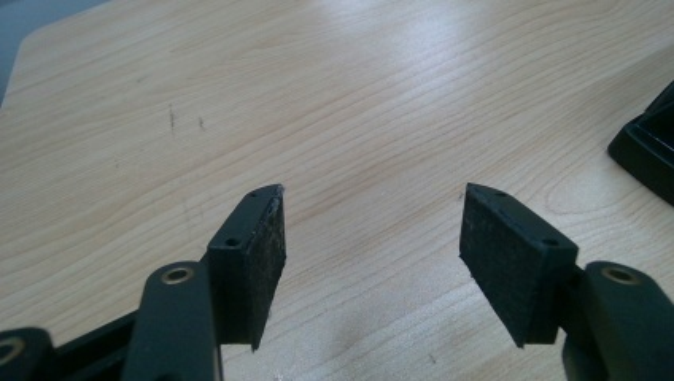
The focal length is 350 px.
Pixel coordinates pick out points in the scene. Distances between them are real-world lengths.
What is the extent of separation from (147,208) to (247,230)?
0.163 metres

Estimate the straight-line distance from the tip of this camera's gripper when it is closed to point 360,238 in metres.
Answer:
0.060

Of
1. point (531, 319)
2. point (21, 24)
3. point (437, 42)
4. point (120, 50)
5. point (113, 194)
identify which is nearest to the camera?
point (531, 319)

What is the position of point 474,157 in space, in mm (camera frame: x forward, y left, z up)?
(186, -74, 17)

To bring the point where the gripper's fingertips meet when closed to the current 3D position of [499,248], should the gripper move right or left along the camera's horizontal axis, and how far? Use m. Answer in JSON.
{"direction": "right", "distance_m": 0.030}

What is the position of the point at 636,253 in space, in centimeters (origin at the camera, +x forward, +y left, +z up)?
(14.3, -12.5, -2.6)

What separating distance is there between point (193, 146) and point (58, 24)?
333 mm

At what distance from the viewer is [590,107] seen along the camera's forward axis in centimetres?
19.1

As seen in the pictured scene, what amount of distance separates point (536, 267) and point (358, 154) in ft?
0.461

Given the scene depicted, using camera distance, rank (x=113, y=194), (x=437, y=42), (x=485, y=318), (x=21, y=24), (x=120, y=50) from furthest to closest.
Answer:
(x=21, y=24) > (x=120, y=50) > (x=437, y=42) > (x=113, y=194) > (x=485, y=318)

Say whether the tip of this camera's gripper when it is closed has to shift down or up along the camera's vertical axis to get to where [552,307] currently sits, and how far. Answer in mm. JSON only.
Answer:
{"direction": "down", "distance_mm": 17}

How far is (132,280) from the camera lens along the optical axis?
0.182m

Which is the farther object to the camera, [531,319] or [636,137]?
[636,137]

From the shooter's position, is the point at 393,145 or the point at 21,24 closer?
the point at 393,145

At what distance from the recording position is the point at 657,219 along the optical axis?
149 millimetres

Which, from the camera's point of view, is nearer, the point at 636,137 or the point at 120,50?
the point at 636,137

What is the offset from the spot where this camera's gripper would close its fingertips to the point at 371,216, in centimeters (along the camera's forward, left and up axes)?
(6.4, -0.8, -0.6)

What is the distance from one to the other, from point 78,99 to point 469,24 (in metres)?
0.331

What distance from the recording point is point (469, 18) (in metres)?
0.259

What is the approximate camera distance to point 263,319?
0.083m

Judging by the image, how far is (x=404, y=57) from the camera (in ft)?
0.808

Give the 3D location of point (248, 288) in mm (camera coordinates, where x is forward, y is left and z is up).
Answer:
(73, 19, -21)

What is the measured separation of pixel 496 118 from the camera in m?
0.199

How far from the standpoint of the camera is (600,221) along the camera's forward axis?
15.3 cm

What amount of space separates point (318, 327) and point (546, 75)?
0.651 ft

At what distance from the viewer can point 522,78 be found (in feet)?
0.700

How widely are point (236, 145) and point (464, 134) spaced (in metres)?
0.143
